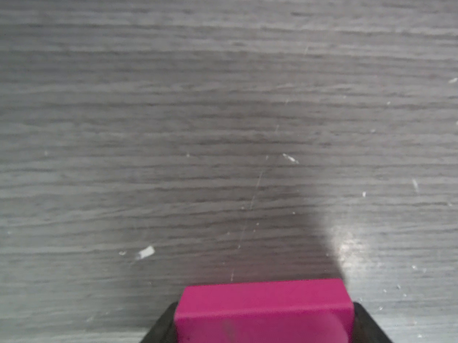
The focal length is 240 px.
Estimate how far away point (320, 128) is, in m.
0.08
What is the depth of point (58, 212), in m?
0.08
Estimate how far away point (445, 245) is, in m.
0.09
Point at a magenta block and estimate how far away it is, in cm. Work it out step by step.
Position in the image: (272, 329)
Opposite edges: (177, 335), (352, 323)
Size in pixels = √((352 − 177)² + (335 − 323)²) = 175 px
Real size ≈ 5.7 cm
Depth = focal length × real size ÷ size in pixels = 240 × 5.7 ÷ 175 = 7.8 cm
